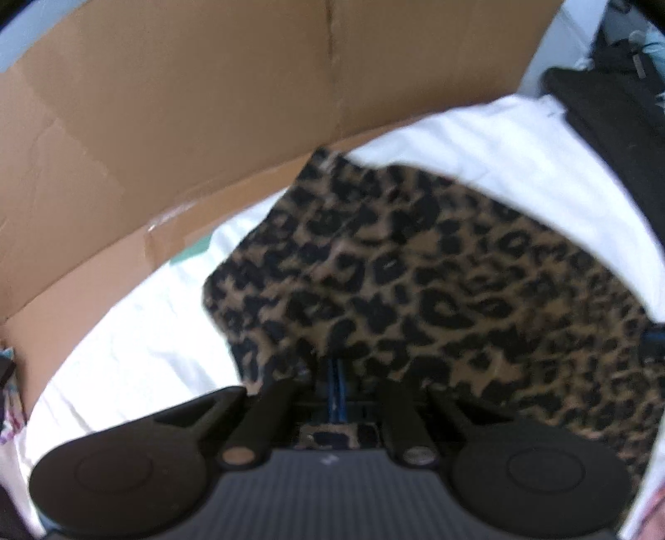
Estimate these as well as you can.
(1) How far back from the spot at (418, 398) is the spot at (262, 316) along the optical axis (cm)?
Solution: Roughly 7.7 cm
(2) The spot at (303, 265) is it farther from camera than the spot at (452, 60)? Yes or no?
Solution: No
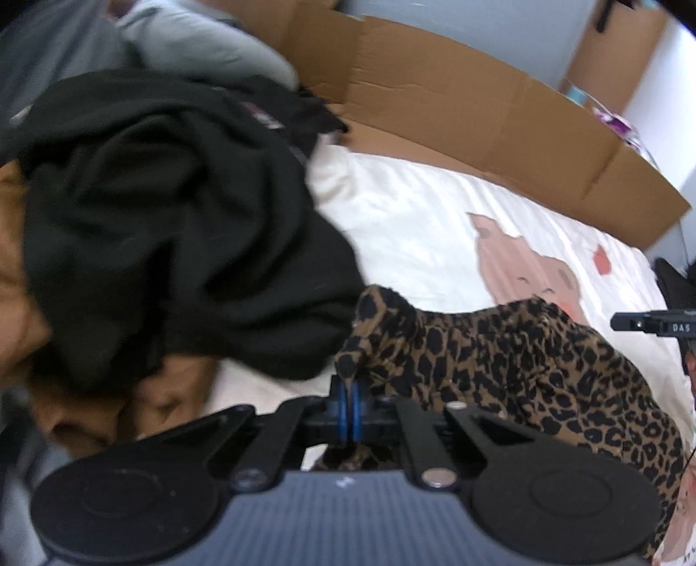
(3) How far back from the spot at (313, 425) is the spot at (542, 151) along the optical axis (cm)?
Solution: Roughly 36.9 cm
(4) The spot at (199, 360) is it farther from camera than the spot at (534, 177)? Yes or no?
Solution: No
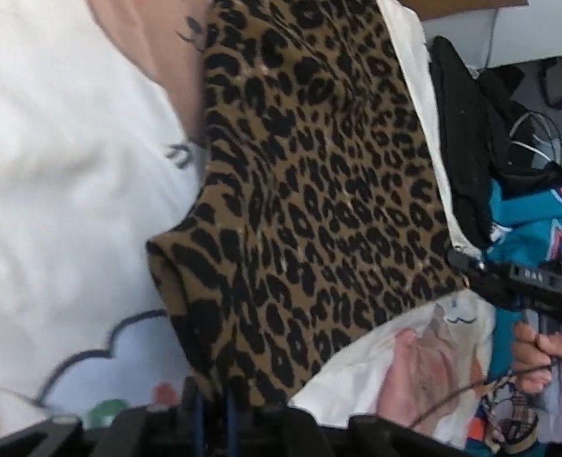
(5) How far back from the spot at (367, 110) is the spot at (444, 405) along the optical axis (cm)?
Solution: Roughly 9.5 cm
(6) The spot at (536, 364) is it farther from camera than the spot at (339, 350)? Yes or no?
Solution: Yes
